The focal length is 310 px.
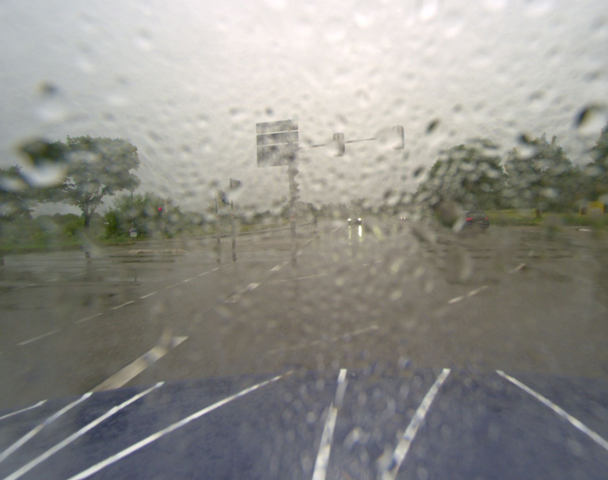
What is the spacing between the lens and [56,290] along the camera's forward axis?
8730mm

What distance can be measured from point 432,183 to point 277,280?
155ft

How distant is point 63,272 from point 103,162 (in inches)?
788

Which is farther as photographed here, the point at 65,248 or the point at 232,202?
the point at 65,248

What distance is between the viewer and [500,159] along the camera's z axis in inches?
1400

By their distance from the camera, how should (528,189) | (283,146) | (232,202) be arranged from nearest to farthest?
1. (232,202)
2. (283,146)
3. (528,189)

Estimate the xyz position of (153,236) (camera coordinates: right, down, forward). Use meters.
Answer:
(-15.91, -0.55, 35.69)

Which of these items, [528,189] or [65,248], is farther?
[528,189]

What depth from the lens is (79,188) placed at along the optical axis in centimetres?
2913

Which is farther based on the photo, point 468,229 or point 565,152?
point 565,152

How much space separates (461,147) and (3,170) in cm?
5647

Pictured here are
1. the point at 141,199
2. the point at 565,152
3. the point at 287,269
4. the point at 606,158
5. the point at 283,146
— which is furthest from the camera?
the point at 141,199

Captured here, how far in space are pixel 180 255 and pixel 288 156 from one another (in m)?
7.56

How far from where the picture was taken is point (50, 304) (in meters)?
7.25

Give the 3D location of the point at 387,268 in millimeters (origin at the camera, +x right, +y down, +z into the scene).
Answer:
(2480, 826, 8706)

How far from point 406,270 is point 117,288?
24.5ft

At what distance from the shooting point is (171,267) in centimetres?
1127

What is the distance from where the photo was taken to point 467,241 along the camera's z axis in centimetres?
1443

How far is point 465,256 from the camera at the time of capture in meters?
9.87

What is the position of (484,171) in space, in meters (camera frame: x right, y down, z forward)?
(23.43, -8.79, 36.00)

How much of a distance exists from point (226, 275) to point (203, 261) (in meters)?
3.57

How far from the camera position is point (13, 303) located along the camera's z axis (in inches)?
302

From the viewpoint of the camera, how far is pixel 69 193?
1070 inches
